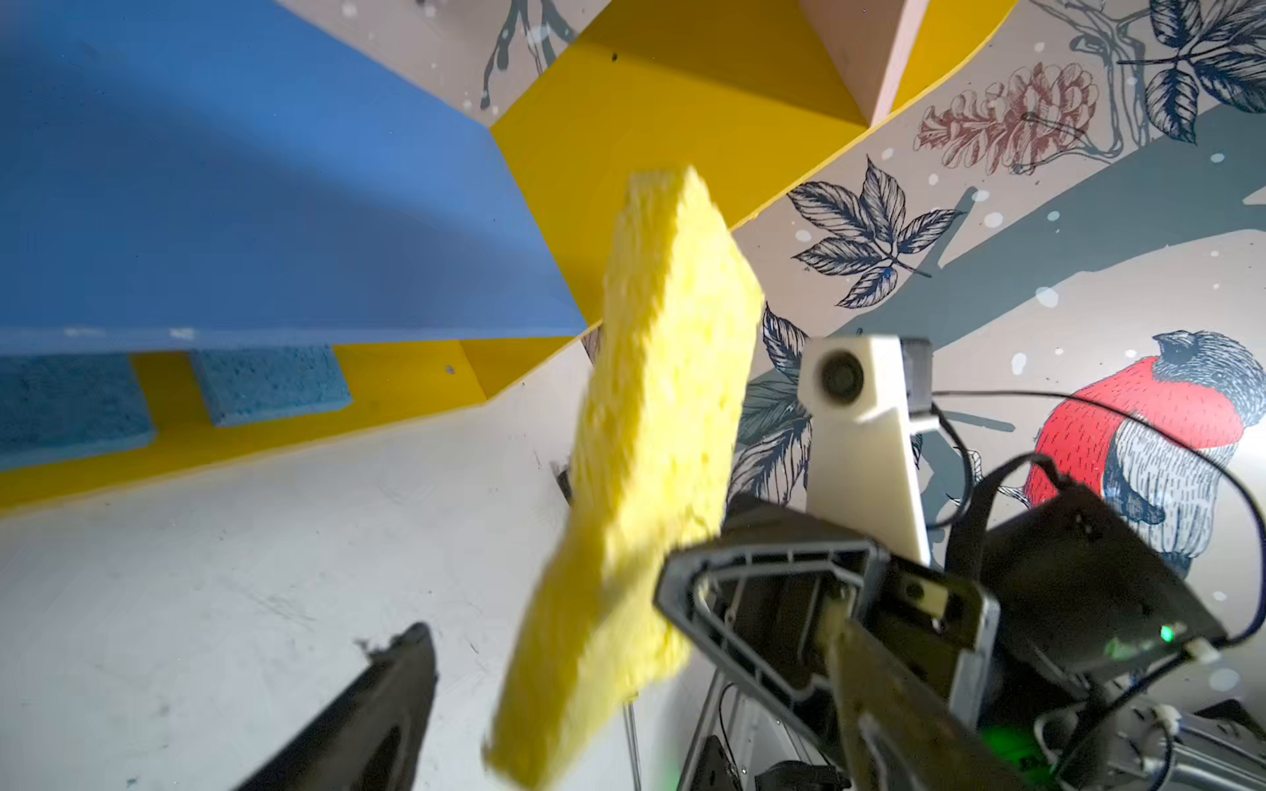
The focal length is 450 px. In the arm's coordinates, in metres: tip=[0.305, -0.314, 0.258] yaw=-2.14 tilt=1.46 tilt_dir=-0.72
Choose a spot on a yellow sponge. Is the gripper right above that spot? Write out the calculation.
Yellow sponge: at (651, 439)
Spot straight below the gripper: (608, 650)
Error right in the image ≈ -0.018 m (measured parallel to the ground, though from here the point appears right of the landing spot)
Error up in the image ≈ 0.029 m
Image right, in the arm's axes = (cos(yaw), sin(yaw)) = (cos(-2.14), sin(-2.14)) = (-0.539, -0.842)
Image up, in the arm's axes = (-sin(yaw), cos(yaw)) = (0.842, -0.539)
Move = error right × image right + error up × image up = -0.018 × (-0.539, -0.842) + 0.029 × (0.842, -0.539) = (0.034, 0.000) m
Goal = tip + move = (0.305, -0.314) + (0.034, 0.000) = (0.339, -0.314) m
Distance to move = √(0.034² + 0.000²) = 0.034 m
Lined up (within 0.02 m)? 0.034 ≥ 0.02, so no
